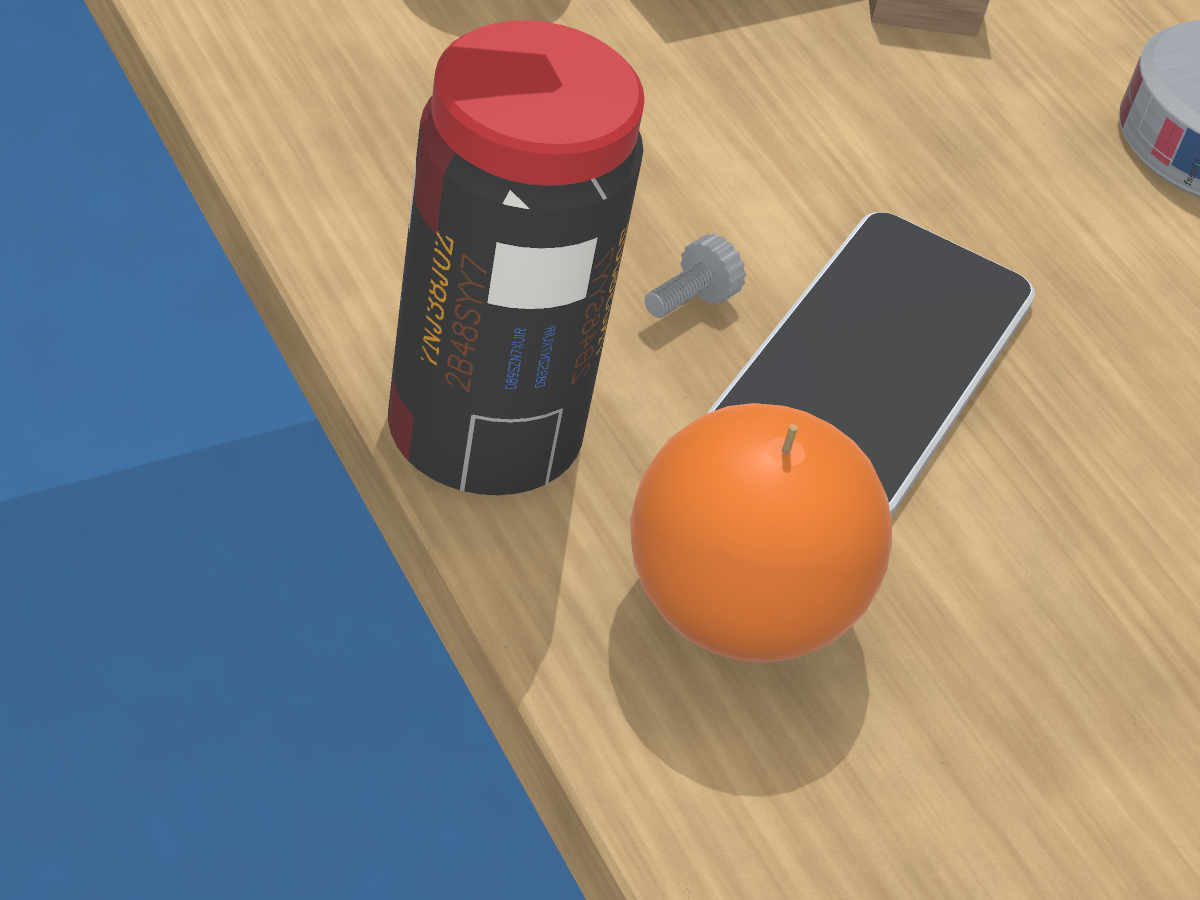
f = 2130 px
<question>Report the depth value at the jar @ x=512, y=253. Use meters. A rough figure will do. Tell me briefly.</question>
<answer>Maybe 0.61m.</answer>
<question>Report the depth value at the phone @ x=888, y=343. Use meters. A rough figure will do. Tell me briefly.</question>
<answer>Maybe 0.76m.</answer>
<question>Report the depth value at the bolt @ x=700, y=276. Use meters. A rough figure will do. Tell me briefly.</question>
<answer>Maybe 0.75m.</answer>
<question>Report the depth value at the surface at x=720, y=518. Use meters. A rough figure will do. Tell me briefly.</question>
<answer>Maybe 0.61m.</answer>
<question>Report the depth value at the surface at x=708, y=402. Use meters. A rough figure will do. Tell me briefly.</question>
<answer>Maybe 0.73m.</answer>
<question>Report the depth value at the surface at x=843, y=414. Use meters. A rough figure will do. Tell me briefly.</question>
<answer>Maybe 0.73m.</answer>
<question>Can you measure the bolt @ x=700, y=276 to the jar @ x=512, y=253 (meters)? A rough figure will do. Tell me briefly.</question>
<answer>Roughly 0.16m.</answer>
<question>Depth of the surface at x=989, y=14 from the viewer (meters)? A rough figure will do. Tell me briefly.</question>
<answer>The depth is 0.92m.</answer>
